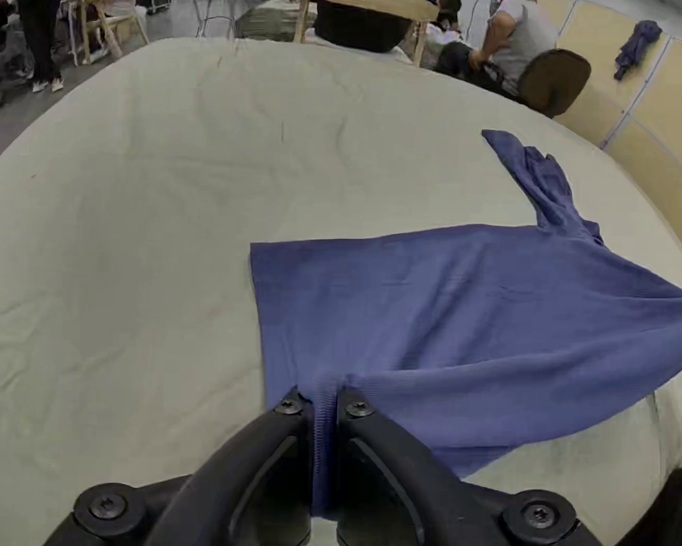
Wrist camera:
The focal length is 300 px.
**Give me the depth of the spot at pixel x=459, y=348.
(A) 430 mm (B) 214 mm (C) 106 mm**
B

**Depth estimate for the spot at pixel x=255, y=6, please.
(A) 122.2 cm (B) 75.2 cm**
A

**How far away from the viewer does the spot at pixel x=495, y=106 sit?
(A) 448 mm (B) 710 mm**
B

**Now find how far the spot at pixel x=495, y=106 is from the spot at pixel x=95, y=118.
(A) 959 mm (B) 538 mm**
A

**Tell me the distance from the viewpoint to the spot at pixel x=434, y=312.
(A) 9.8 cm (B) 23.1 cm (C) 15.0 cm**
B

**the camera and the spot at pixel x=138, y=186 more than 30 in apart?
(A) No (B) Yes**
A

